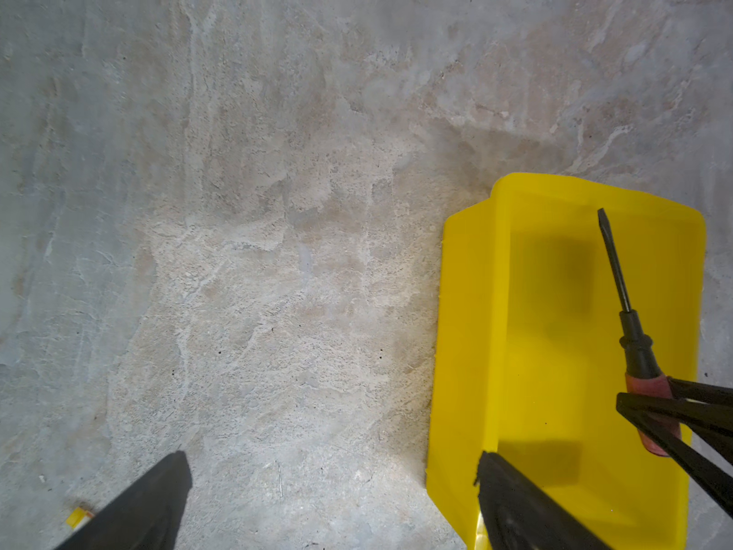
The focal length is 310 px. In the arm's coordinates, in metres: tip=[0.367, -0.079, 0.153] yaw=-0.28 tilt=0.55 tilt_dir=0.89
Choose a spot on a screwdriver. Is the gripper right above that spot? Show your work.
Screwdriver: at (645, 379)
Going straight down, the gripper lands at: (289, 366)
Offset right in the picture ≈ 0.218 m
Offset up in the picture ≈ -0.001 m
Picture right, in the arm's axes = (cos(yaw), sin(yaw)) = (cos(-0.28), sin(-0.28)) = (0.961, -0.276)
Picture up, in the arm's axes = (-sin(yaw), cos(yaw)) = (0.276, 0.961)
Move = offset right · picture right + offset up · picture up = 0.218 · (0.961, -0.276) + (-0.001) · (0.276, 0.961) = (0.209, -0.061) m
Target = tip + move = (0.367, -0.079) + (0.209, -0.061) = (0.576, -0.140) m
Length of the move = √(0.209² + (-0.061)²) = 0.218 m
Lined up (within 0.02 m)? 0.218 ≥ 0.02, so no
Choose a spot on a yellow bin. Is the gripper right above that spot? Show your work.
Yellow bin: at (529, 381)
Going straight down, the gripper lands at: (289, 366)
Offset right in the picture ≈ 0.215 m
Offset up in the picture ≈ -0.023 m
Picture right, in the arm's axes = (cos(yaw), sin(yaw)) = (cos(-0.28), sin(-0.28)) = (0.961, -0.276)
Picture up, in the arm's axes = (-sin(yaw), cos(yaw)) = (0.276, 0.961)
Move = offset right · picture right + offset up · picture up = 0.215 · (0.961, -0.276) + (-0.023) · (0.276, 0.961) = (0.200, -0.081) m
Target = tip + move = (0.367, -0.079) + (0.200, -0.081) = (0.567, -0.160) m
Length of the move = √(0.200² + (-0.081)²) = 0.216 m
Lined up (within 0.02 m)? 0.216 ≥ 0.02, so no
